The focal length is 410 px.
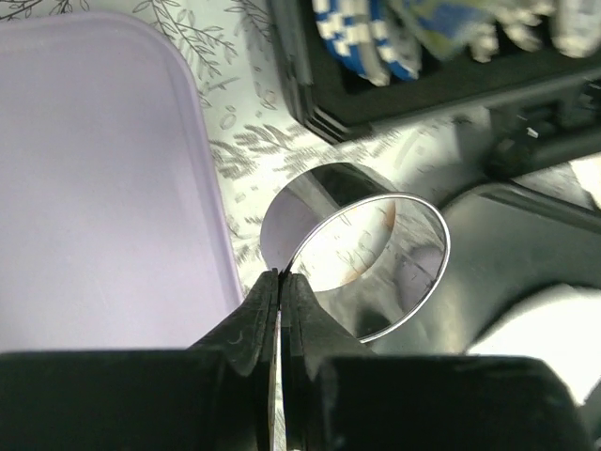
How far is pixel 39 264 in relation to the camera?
204 millimetres

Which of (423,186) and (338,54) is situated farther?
(423,186)

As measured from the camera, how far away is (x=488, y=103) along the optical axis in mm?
169

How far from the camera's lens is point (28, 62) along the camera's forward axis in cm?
16.7

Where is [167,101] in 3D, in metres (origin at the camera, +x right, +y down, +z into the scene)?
(-0.062, -0.058, 0.186)

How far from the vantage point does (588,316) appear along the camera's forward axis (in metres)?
0.30

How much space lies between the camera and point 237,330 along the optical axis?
86 millimetres

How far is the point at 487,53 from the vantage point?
6.25 inches

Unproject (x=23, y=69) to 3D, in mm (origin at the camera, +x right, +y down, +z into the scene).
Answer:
(-117, -66, 167)

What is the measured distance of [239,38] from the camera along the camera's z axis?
18.4cm

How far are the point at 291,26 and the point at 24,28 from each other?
0.369 feet

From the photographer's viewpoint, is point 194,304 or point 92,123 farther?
point 194,304

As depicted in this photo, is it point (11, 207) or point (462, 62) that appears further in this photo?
point (11, 207)

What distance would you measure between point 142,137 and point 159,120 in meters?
0.01

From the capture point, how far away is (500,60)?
0.16m

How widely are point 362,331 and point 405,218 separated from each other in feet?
0.18

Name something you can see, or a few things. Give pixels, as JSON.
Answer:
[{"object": "steel ring cutter", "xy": [361, 254]}]

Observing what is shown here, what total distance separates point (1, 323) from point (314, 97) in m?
0.20
